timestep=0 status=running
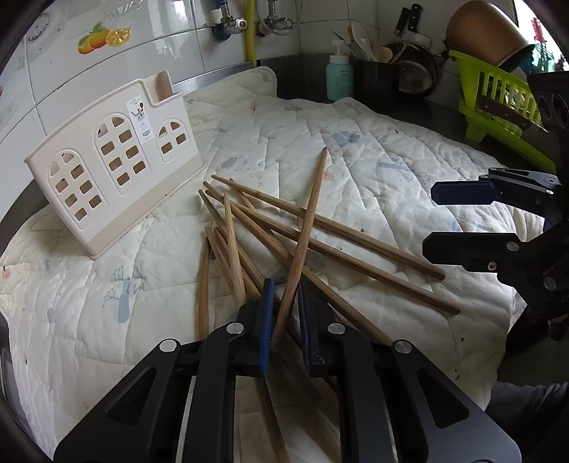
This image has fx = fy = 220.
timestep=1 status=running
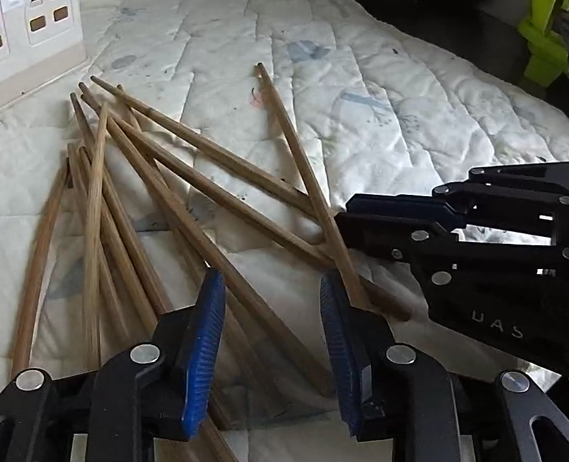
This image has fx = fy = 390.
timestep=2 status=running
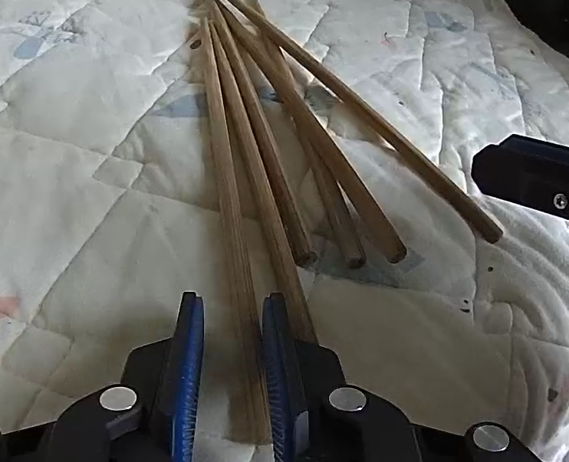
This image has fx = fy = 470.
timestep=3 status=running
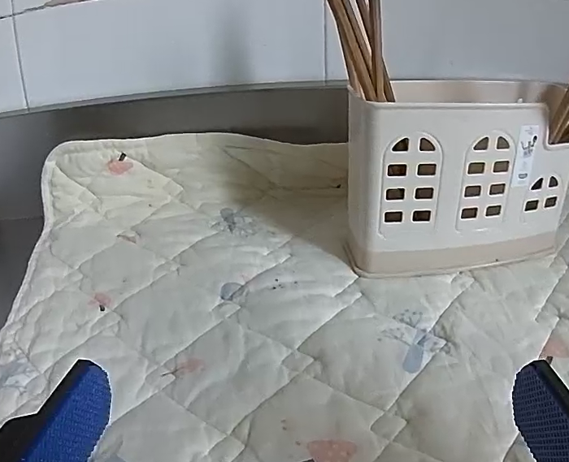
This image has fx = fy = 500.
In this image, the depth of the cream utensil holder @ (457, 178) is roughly 14.1 in.
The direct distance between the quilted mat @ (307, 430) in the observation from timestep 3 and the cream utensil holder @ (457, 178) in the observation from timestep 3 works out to 8.3 in.
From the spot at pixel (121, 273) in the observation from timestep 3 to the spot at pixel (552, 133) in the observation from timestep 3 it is 14.7 in.
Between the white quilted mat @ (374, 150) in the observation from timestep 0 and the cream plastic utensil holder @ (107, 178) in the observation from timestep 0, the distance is 12.2 in.
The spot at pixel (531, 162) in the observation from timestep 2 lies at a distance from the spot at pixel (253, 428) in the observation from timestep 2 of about 5.0 in.
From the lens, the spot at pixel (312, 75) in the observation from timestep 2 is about 9.7 in away.
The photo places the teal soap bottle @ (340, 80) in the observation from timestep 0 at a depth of 16.3 in.
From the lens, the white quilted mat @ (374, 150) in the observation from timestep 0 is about 9.9 in away.
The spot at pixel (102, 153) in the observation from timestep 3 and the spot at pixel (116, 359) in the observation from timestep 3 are 9.7 in apart.
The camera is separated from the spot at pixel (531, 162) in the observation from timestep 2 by 5.9 in.
